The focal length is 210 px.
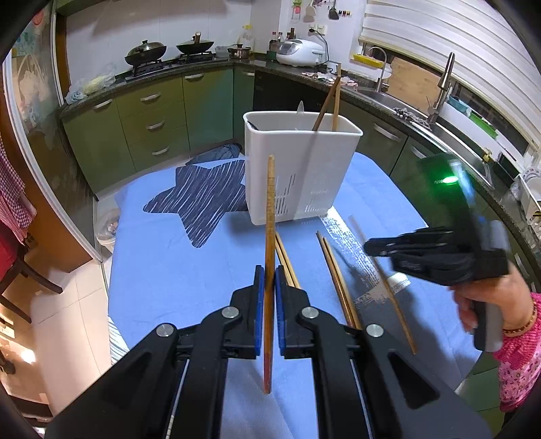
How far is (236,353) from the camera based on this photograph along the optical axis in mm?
66

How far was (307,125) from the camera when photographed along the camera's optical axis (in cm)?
26.2

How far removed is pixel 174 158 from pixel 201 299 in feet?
5.128

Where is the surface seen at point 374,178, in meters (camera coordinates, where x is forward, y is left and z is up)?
(0.439, -0.251, 0.101)

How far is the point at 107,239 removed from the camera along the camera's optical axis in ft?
2.819

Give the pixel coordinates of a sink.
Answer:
(449, 138)

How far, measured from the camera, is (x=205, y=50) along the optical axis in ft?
3.766

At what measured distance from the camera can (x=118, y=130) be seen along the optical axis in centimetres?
102.7

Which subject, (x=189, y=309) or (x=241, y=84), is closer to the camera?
(x=189, y=309)

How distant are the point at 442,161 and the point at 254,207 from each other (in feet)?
0.771

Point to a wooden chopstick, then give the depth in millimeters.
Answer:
[270, 209], 143 millimeters

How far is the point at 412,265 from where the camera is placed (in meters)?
0.143

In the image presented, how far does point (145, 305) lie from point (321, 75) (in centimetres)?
115.5

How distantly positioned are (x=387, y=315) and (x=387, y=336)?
0.761 feet

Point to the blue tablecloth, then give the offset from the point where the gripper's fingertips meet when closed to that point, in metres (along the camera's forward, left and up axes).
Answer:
(168, 270), offset (0.127, 0.136, -0.032)

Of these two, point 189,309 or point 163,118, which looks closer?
point 189,309

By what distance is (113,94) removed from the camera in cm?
82.9

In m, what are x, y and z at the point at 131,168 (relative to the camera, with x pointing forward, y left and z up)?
(1.303, 1.041, 0.404)

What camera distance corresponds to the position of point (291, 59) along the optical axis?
1039 mm

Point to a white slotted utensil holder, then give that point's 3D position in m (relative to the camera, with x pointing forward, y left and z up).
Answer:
(298,168), at (0.247, -0.036, 0.065)

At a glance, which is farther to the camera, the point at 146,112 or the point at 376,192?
the point at 146,112
